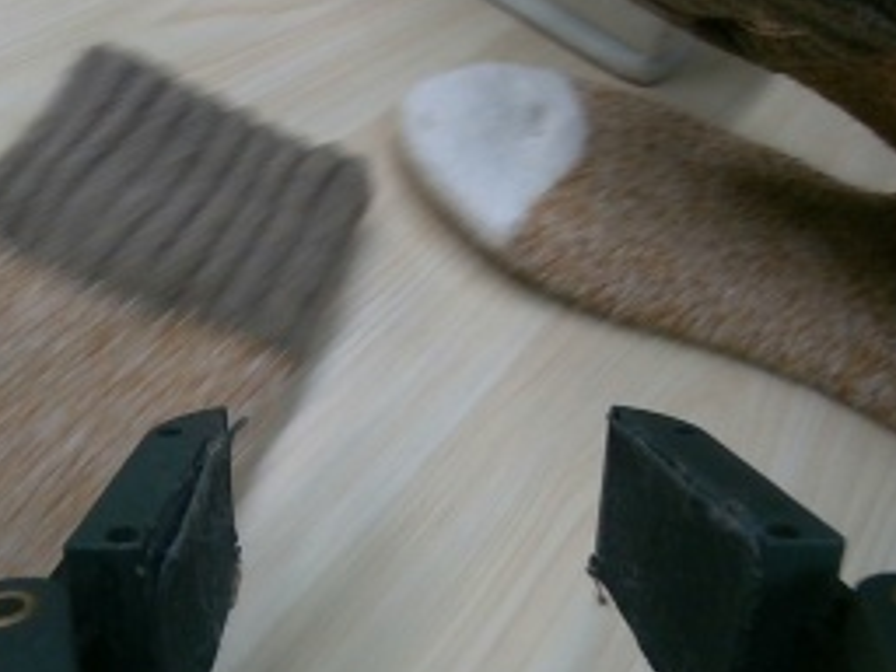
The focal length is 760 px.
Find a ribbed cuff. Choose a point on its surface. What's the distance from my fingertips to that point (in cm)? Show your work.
Where the fingertips would meet: at (425, 460), depth ~ 11.4 cm
Ribbed cuff: at (152, 190), depth ~ 17.2 cm
Ahead = object depth - fingertip depth = 17.2 - 11.4 = 5.8 cm
Right of the fingertips ~ -5.7 cm
Down from the fingertips ~ -5.7 cm
Total distance = sqrt(ahead**2 + right**2 + down**2) = sqrt(5.8**2 + (-5.7)**2 + (-5.7)**2) = 9.9 cm
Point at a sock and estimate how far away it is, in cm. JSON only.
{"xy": [99, 306], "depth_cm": 15.8}
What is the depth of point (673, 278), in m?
0.200
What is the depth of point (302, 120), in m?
0.224
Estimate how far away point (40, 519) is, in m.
0.131
